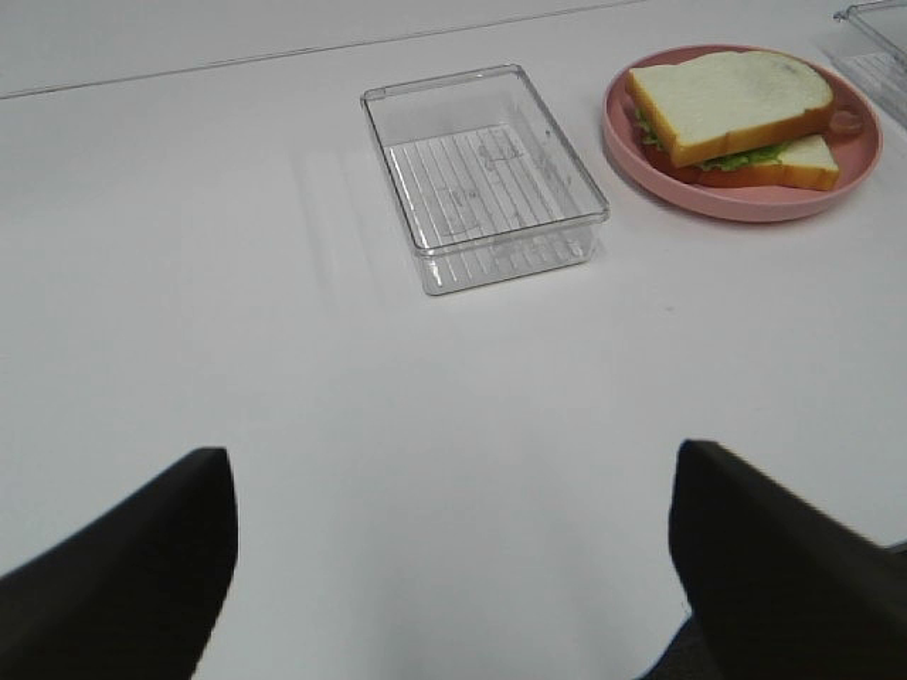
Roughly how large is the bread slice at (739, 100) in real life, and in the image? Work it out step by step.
Real size ≈ 13.8 cm
Edges: (647, 119), (827, 83)
Size in the image = √((827 - 647)² + (119 - 83)²) = 184 px
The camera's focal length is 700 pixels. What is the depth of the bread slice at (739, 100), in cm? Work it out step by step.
Depth = focal length · real size / size in the image = 700 · 13.8 / 184 = 52.5 cm
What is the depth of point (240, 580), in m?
0.352
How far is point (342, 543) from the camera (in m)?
0.363
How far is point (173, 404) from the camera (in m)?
0.420
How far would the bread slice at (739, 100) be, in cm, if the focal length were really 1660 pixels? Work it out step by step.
Depth = focal length · real size / size in the image = 1660 · 13.8 / 184 = 124.5 cm
